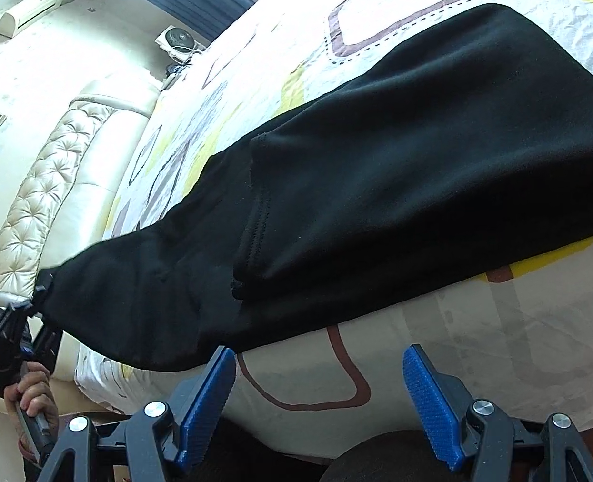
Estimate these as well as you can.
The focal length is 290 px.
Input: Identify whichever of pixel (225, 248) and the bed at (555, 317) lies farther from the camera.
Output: pixel (225, 248)
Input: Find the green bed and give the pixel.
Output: Not in view.
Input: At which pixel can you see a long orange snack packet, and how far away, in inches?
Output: Not visible.
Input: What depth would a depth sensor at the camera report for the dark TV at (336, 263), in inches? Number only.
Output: Not in this picture.
